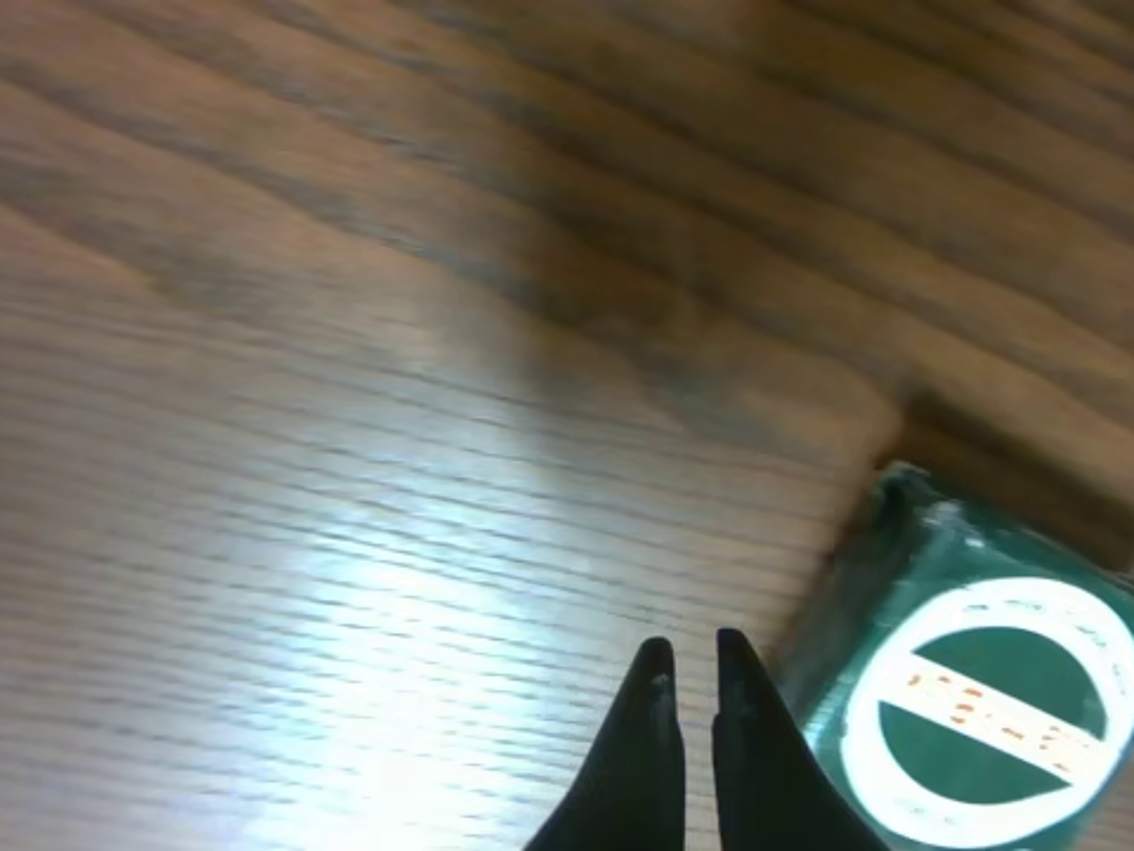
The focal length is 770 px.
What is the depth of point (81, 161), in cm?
11.7
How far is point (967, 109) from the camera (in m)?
0.134
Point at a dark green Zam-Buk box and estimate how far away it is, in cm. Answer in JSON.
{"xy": [983, 663], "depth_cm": 13.2}
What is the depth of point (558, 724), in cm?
15.1
